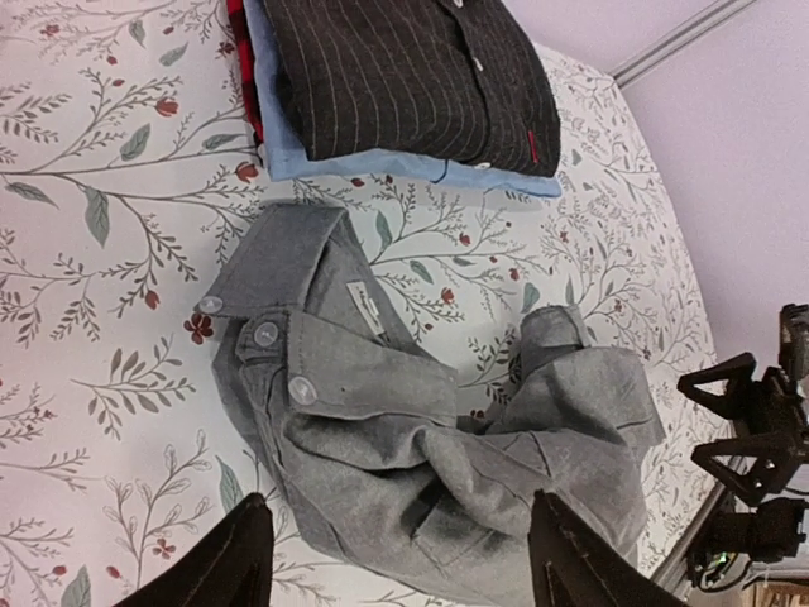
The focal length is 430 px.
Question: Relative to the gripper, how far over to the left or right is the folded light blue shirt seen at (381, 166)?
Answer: left by 13mm

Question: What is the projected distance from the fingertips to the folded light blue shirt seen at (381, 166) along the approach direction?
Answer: 212mm

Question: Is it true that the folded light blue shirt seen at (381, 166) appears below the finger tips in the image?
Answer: no

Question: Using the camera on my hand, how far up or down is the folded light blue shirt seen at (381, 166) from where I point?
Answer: up by 49mm

